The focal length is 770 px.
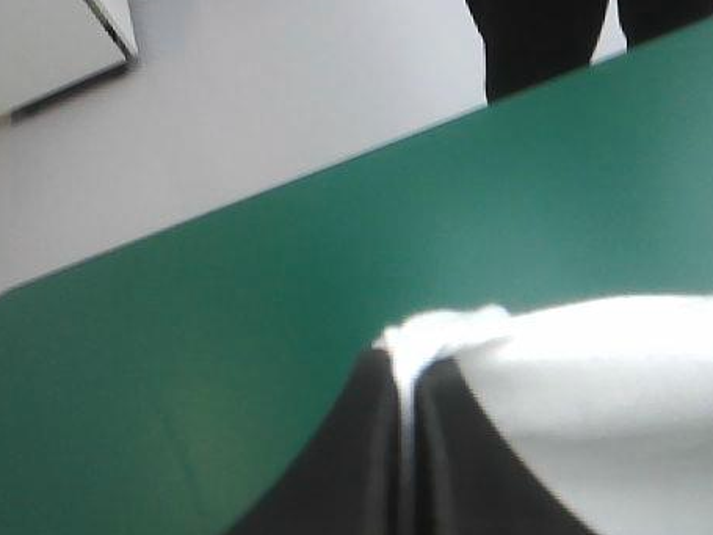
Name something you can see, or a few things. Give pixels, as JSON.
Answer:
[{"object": "pinched cloth", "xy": [433, 334]}]

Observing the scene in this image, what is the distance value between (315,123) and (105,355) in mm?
1324

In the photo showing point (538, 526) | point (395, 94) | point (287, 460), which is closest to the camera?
point (538, 526)

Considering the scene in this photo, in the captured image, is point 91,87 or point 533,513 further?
point 91,87

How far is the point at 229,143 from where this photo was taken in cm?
195.4

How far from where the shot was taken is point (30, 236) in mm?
1998

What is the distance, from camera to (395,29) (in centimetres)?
197.5

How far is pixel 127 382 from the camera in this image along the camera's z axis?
0.621 m

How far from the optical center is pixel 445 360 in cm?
11.3

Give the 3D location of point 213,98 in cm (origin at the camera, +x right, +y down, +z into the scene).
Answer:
(-38.0, -45.3, 206.7)

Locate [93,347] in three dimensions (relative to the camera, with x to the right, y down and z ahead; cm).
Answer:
(-21.1, 6.3, 65.1)

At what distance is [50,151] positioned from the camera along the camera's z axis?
2.156 metres

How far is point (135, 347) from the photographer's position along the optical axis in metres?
0.637

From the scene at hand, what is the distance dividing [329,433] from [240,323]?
0.533 metres

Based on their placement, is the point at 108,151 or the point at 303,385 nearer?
the point at 303,385

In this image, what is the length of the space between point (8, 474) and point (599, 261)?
0.461m

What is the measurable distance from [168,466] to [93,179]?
1.613m

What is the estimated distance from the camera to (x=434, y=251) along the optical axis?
596 millimetres
